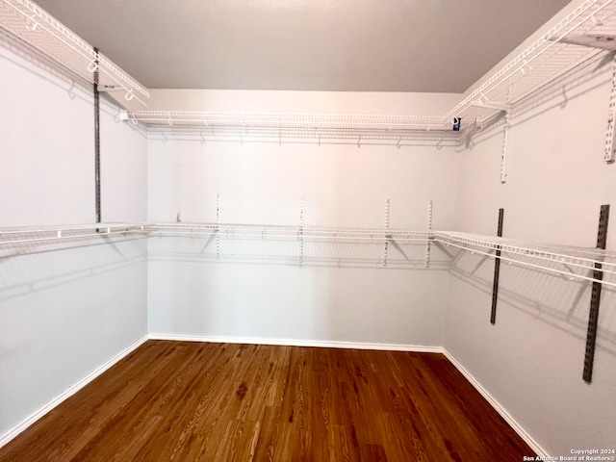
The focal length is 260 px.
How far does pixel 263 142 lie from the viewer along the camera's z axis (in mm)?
2291

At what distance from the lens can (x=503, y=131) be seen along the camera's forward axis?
5.54ft

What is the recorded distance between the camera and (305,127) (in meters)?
2.25

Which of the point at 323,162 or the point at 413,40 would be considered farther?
the point at 323,162

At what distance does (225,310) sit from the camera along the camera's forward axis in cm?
238

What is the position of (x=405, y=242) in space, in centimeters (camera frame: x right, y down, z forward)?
(87, 10, 229)

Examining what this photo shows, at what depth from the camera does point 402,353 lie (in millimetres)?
2295

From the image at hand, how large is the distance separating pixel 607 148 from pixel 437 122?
4.12 feet

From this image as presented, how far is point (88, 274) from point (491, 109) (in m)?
3.03

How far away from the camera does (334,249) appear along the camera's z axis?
7.63 feet

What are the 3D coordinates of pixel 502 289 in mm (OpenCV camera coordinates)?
(1235, 369, 1636)

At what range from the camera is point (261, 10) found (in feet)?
4.54

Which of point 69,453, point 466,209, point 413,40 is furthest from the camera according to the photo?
point 466,209

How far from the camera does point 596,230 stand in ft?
3.62

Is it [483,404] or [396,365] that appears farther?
[396,365]

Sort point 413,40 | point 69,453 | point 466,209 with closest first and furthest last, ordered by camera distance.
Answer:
point 69,453 → point 413,40 → point 466,209

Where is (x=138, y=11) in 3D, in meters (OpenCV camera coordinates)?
(-0.93, -1.20, 1.41)

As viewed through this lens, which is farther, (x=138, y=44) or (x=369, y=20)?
(x=138, y=44)

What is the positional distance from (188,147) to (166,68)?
60cm

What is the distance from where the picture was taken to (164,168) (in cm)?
234

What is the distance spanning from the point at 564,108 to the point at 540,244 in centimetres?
70

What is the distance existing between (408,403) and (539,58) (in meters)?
2.11

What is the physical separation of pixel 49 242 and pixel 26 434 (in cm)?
102
